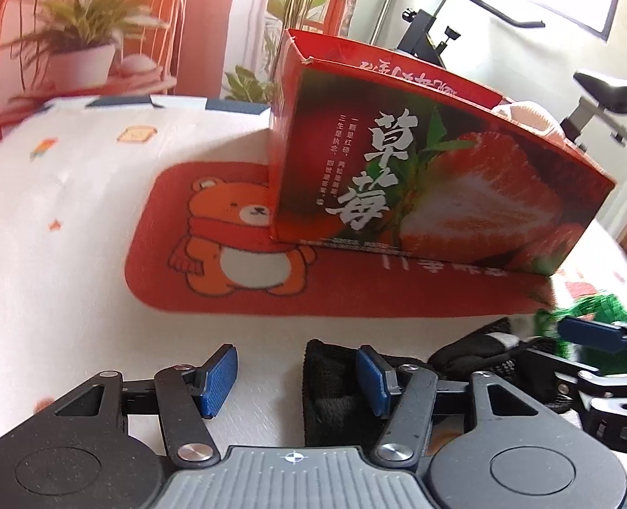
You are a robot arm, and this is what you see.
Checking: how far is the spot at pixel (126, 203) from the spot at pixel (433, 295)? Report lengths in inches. 9.9 in
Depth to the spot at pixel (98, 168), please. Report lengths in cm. 27.0 cm
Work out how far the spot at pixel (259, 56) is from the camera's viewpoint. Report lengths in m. 0.744 m
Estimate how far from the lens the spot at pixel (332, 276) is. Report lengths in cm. 23.3 cm
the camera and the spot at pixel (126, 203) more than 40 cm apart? no
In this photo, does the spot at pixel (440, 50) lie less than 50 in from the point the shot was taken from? yes
